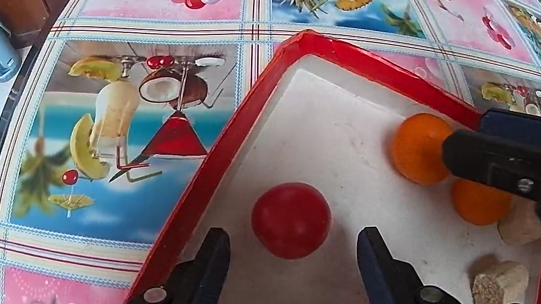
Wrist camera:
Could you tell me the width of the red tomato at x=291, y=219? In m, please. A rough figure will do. About 0.03 m.
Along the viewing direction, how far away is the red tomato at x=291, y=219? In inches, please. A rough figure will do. About 5 in.
